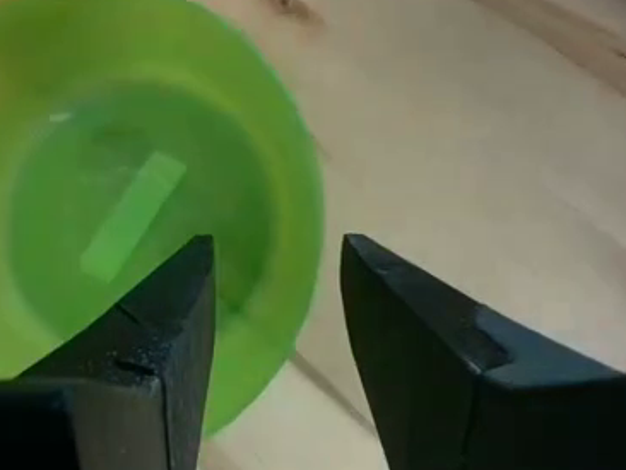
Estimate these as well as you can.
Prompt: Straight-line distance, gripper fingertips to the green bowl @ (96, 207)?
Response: 9.3 cm.

